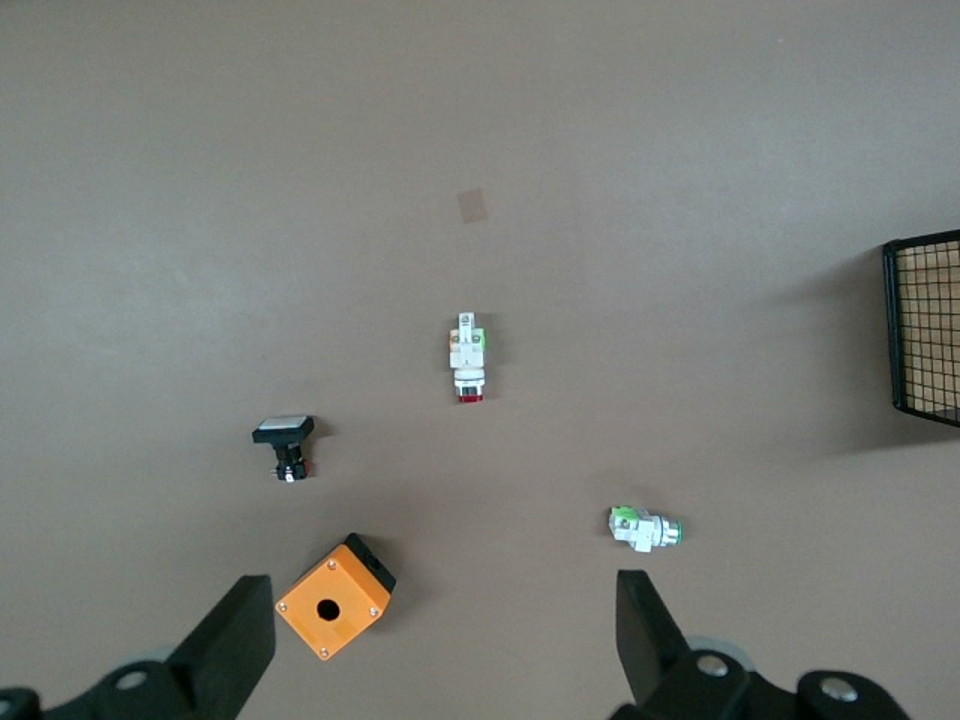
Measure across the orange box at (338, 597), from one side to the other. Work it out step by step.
True size ≈ 7.1 cm
Edges: (313, 569), (365, 627)
Apparent size = √((365 − 313)² + (627 − 569)²) = 78 px
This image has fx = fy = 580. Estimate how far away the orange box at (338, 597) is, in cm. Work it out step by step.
Depth = focal length × true size / apparent size = 580 × 7.1 / 78 = 52.8 cm
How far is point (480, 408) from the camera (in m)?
0.564
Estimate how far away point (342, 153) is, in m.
0.547
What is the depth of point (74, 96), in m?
0.557
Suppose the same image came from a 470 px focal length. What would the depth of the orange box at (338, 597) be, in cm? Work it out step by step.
Depth = focal length × true size / apparent size = 470 × 7.1 / 78 = 42.8 cm
